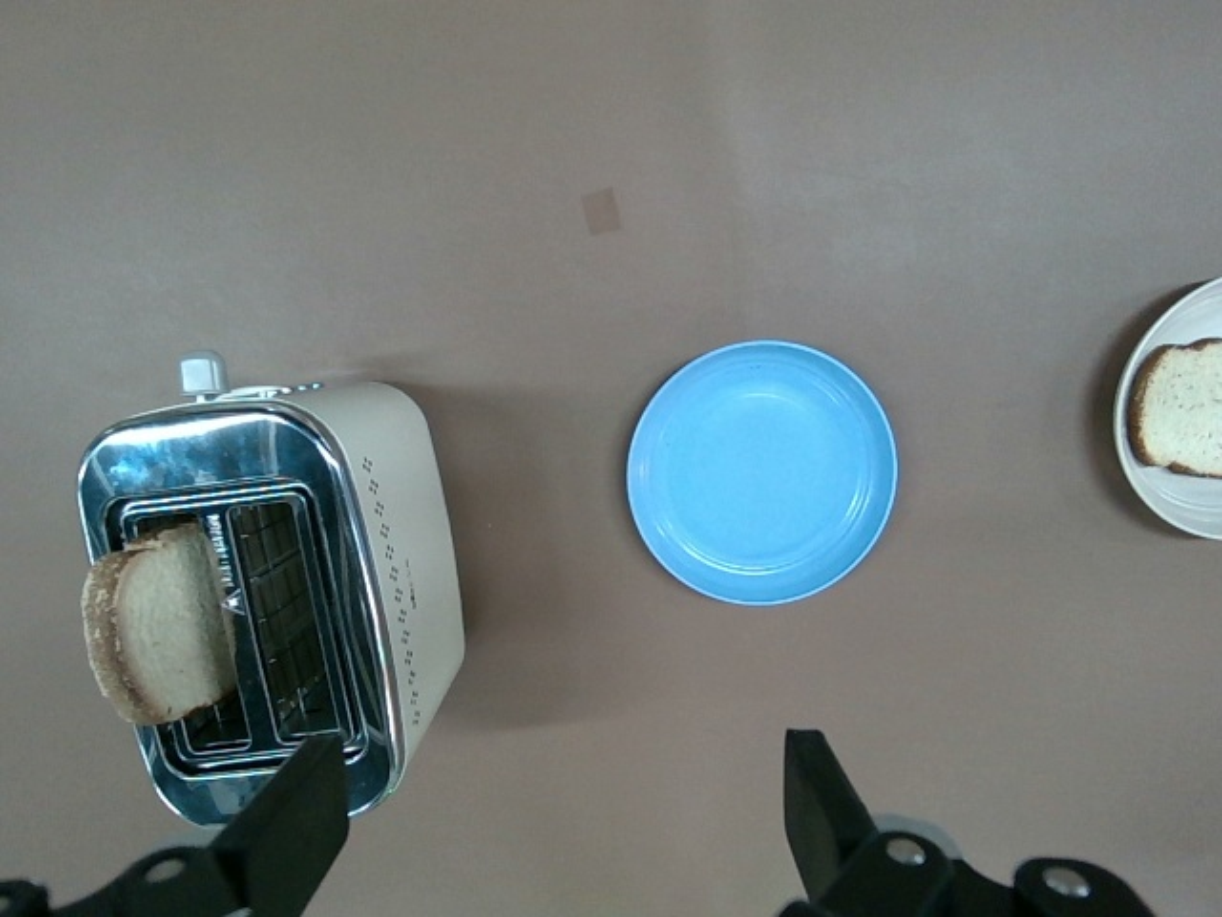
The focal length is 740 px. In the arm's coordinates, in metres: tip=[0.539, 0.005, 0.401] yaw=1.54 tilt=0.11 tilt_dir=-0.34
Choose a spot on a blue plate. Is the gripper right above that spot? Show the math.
Blue plate: pixel (762, 470)
Spot straight below the gripper: (620, 446)
Gap right in the image: about 0.108 m
Gap up in the image: about -0.020 m
Image right, in the arm's axes = (cos(yaw), sin(yaw)) = (cos(1.54), sin(1.54)) = (0.031, 1.000)
Image up, in the arm's axes = (-sin(yaw), cos(yaw)) = (-1.000, 0.031)
Move = gap right * image right + gap up * image up = 0.108 * (0.031, 1.000) + (-0.020) * (-1.000, 0.031) = (0.023, 0.107) m
New position = tip + move = (0.539, 0.005) + (0.023, 0.107) = (0.562, 0.112) m
Length of the move = sqrt(0.023^2 + 0.107^2) = 0.109 m
Lined up (within 0.02 m)? 0.109 >= 0.02, so no
